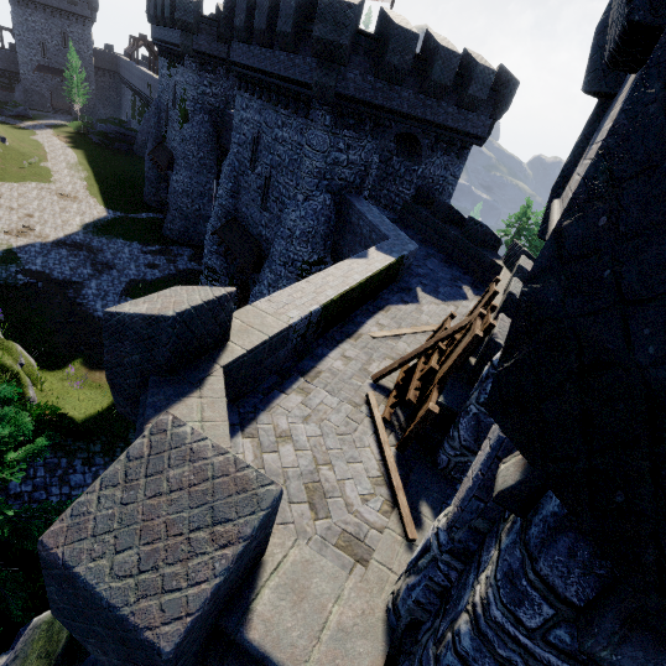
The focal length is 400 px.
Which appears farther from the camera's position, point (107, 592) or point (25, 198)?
point (25, 198)

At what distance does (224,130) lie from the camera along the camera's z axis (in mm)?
32303

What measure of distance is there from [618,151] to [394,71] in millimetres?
18047

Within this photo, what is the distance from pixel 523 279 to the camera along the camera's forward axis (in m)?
11.8

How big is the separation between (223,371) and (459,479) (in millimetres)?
4258

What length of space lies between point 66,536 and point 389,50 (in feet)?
59.3

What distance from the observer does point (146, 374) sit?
18.4ft

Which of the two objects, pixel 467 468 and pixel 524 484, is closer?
pixel 524 484

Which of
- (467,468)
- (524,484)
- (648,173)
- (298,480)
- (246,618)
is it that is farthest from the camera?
(467,468)

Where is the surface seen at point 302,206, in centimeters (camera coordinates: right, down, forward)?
(-139, -584, 1837)

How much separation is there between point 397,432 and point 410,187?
1716cm

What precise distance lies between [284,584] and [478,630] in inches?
74.5

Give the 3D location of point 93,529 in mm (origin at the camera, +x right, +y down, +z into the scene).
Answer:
(-1836, 1507, 3021)

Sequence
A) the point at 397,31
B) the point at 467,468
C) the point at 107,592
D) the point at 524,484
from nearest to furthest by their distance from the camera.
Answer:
the point at 524,484, the point at 107,592, the point at 467,468, the point at 397,31

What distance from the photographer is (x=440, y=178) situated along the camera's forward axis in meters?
21.8

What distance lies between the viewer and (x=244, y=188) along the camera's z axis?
2336cm

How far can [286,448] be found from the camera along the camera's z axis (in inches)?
248

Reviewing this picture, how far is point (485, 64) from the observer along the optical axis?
1815 cm

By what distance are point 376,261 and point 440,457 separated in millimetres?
6718

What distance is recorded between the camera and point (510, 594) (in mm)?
2114

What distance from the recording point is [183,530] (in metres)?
3.05

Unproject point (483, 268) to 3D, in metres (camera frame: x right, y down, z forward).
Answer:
(6.05, -2.60, 15.95)

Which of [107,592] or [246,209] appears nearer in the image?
[107,592]
